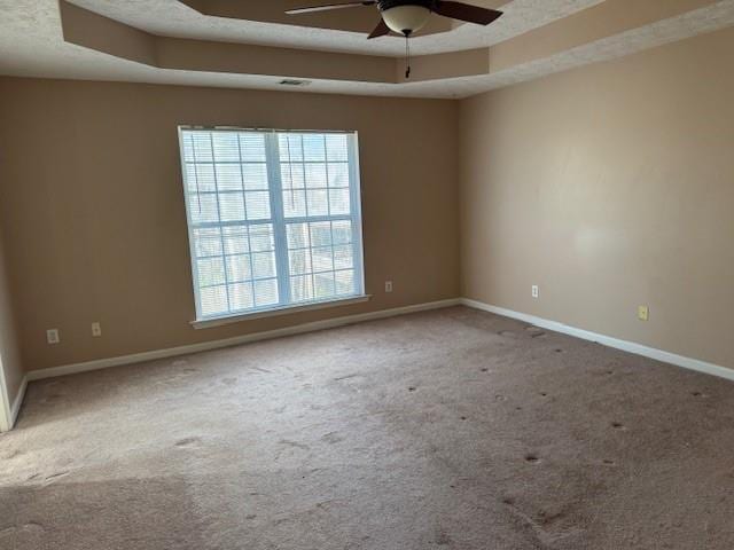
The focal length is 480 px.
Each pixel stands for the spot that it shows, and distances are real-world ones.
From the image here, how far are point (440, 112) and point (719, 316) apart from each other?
3386 millimetres

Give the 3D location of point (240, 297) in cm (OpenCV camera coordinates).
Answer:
(-123, 22, 469)

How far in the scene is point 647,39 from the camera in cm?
341

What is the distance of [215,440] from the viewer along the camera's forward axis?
2855mm

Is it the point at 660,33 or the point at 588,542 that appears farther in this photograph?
the point at 660,33

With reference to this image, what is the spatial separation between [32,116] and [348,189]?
278 cm

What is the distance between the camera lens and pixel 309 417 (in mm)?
3088

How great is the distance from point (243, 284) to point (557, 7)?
3.44m

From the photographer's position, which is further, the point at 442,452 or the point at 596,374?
the point at 596,374

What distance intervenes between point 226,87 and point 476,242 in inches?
123

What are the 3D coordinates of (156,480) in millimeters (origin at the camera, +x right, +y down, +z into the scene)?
(-1075, 1052, 2473)

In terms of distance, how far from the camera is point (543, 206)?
4.73 metres

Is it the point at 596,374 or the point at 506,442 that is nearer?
the point at 506,442

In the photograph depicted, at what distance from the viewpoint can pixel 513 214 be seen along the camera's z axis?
200 inches

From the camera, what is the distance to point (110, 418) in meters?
3.20

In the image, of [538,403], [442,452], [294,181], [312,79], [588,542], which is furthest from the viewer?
[294,181]

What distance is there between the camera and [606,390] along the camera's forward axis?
3.32 metres

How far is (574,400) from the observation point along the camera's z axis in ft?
10.4

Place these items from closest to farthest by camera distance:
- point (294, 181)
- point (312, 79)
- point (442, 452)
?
point (442, 452)
point (312, 79)
point (294, 181)

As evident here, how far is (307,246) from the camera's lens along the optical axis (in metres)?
4.98

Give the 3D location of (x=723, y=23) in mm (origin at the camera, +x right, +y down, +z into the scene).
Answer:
(2291, -1620, 3113)

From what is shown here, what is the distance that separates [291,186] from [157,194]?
4.09 ft

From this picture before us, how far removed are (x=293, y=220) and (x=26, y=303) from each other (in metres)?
2.34
